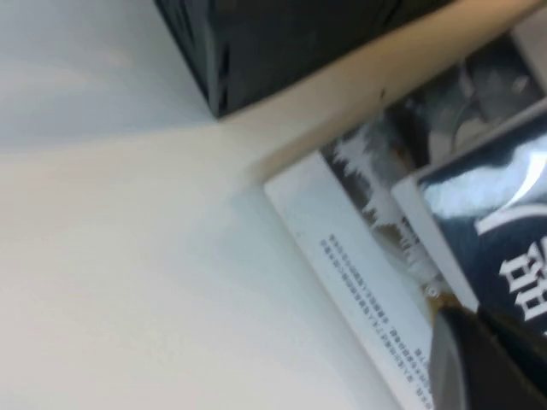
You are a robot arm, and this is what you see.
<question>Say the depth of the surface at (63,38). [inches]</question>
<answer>About 10.1 inches.</answer>
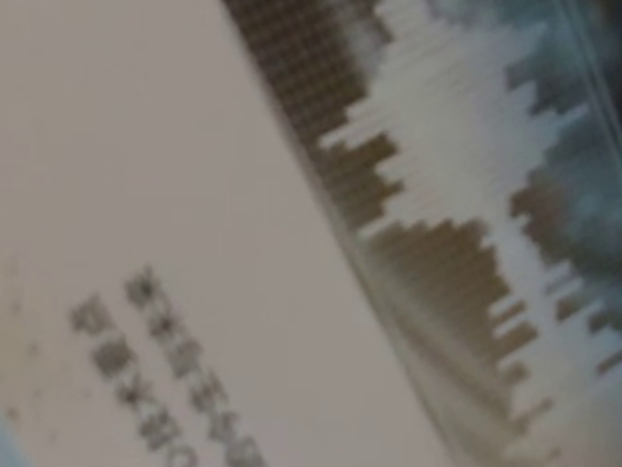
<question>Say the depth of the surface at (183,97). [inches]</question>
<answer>About 3.5 inches.</answer>
